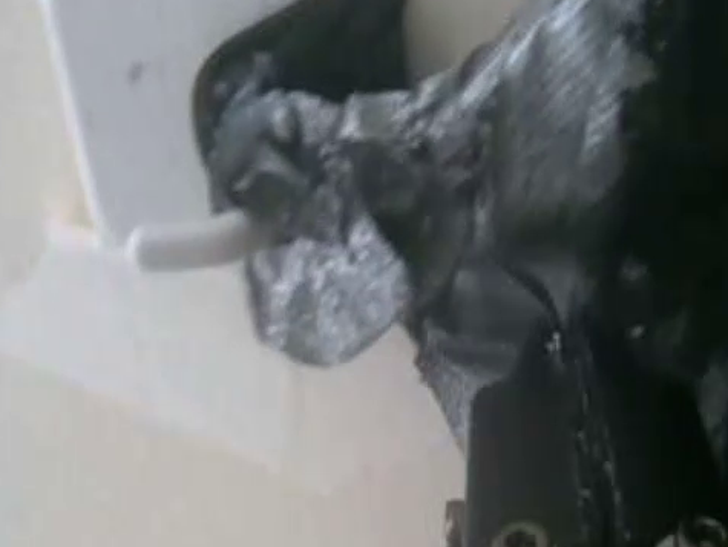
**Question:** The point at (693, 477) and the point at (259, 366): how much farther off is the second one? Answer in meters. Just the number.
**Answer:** 0.116

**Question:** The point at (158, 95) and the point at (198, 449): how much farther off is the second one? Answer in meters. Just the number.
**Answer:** 0.071

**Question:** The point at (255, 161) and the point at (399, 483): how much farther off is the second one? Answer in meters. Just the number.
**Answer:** 0.079

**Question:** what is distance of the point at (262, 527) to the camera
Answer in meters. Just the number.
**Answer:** 0.242

